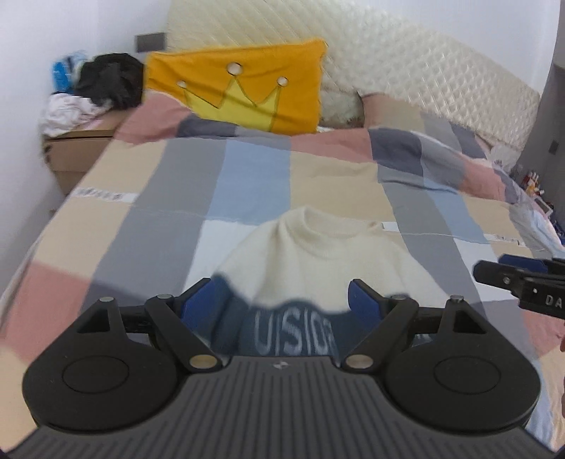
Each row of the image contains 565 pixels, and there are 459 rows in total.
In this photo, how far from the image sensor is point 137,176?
54.3cm

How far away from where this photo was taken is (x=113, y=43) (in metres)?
0.852

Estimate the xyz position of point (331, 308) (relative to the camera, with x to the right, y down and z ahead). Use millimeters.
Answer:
(72, 132, 390)

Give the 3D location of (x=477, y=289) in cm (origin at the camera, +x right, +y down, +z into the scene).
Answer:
(41.6, 14.4, 44.4)

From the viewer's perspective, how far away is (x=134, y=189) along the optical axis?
0.515m

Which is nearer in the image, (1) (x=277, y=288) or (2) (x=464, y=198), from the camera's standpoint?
(1) (x=277, y=288)

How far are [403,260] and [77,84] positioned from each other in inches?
49.41

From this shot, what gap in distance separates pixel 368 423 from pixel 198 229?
463mm

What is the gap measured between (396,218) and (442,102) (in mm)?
711

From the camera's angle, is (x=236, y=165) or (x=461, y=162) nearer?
(x=236, y=165)

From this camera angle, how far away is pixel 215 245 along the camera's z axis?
0.449 metres

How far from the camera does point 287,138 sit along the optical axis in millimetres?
736

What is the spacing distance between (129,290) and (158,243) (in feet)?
0.351

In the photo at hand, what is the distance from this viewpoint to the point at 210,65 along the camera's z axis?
2.457 ft

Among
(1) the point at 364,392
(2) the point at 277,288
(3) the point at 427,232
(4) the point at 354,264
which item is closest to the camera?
(1) the point at 364,392

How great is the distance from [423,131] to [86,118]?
4.078ft

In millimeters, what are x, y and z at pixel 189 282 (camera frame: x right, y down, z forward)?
(-146, 93, 385)

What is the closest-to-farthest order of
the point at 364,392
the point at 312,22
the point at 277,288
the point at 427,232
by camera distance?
1. the point at 364,392
2. the point at 277,288
3. the point at 427,232
4. the point at 312,22

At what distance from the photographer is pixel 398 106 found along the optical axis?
85.1 centimetres

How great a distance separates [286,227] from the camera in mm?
503

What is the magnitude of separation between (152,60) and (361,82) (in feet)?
2.580

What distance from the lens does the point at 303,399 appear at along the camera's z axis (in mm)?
48

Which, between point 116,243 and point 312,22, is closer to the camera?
point 116,243
